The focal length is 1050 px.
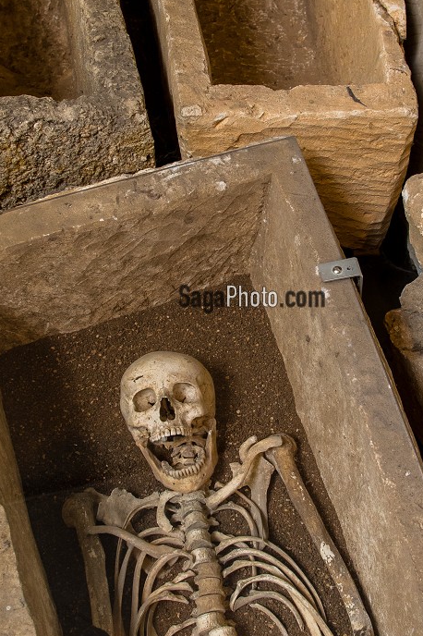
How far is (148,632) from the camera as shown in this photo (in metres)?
2.65

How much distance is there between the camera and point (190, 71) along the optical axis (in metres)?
3.02

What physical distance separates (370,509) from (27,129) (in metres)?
1.35

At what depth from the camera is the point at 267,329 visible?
3.13 meters

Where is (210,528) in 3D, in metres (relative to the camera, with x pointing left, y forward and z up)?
(0.00, 2.81, -0.56)

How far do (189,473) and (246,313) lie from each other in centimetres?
58

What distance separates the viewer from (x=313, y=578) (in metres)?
2.75

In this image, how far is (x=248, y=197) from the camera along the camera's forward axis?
9.58 ft

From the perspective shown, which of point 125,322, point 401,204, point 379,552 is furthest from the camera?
point 401,204

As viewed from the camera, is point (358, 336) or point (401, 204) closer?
point (358, 336)

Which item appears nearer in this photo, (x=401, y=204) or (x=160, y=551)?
(x=160, y=551)

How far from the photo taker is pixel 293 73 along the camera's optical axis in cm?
383

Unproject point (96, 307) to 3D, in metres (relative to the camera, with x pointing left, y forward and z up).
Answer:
(0.33, 3.04, 0.03)

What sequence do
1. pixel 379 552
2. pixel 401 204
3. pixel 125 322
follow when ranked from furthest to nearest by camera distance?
pixel 401 204
pixel 125 322
pixel 379 552

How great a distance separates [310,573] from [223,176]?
1.08 meters

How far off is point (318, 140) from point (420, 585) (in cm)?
130

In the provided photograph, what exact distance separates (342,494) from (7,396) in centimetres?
95

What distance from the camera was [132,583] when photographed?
2.70m

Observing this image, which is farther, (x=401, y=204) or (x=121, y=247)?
(x=401, y=204)

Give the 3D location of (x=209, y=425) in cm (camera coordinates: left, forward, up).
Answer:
(1, 287, -29)

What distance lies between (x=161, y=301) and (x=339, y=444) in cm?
73

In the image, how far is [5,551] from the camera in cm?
231

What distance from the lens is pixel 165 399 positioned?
9.13ft
